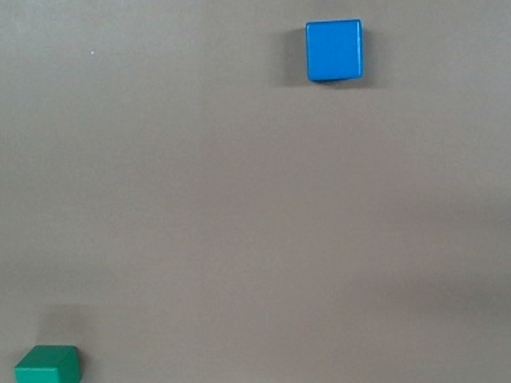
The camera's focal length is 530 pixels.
Does the blue block @ (336,57) surpass 9.8 cm in width? Yes or no? -> no
Checking: how far is the blue block @ (336,57) from my camera right now? Answer in cm. -> around 47.0 cm
